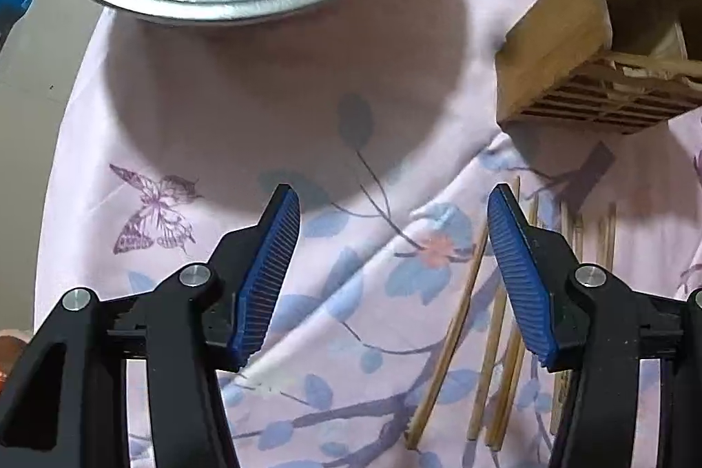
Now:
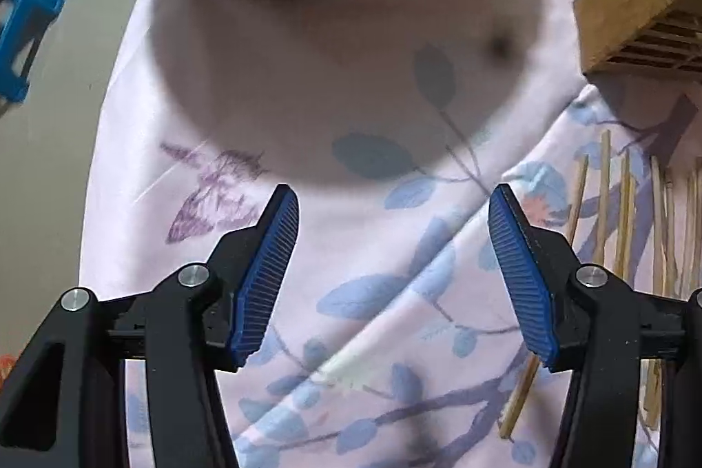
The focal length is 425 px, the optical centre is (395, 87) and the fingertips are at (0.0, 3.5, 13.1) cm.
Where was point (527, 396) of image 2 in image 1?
[432, 412]
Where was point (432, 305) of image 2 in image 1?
[342, 325]
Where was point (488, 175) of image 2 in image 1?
[397, 212]
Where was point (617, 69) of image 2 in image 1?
[532, 120]
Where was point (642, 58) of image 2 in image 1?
[554, 112]
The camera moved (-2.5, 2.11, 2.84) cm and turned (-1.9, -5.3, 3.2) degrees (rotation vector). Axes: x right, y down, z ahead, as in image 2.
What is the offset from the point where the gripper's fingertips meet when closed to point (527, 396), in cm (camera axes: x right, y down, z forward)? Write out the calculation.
In image 1: (432, 412)
Lens distortion: too large to triangulate
Estimated depth ≈ 21.4 cm
Right of the camera ≈ 8.6 cm
Down from the camera ≈ 20.2 cm
Offset = (right, down, depth) − fingertips = (8.6, 20.2, 21.4) − (0.0, 3.5, 13.1) = (8.6, 16.7, 8.3) cm
Between the fingers? no
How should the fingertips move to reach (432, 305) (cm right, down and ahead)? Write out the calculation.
In image 1: (342, 325)
Lens distortion: too large to triangulate
Estimated depth ≈ 22.9 cm
Right of the camera ≈ 2.2 cm
Down from the camera ≈ 13.0 cm
Offset = (right, down, depth) − fingertips = (2.2, 13.0, 22.9) − (0.0, 3.5, 13.1) = (2.2, 9.5, 9.8) cm
Between the fingers? no
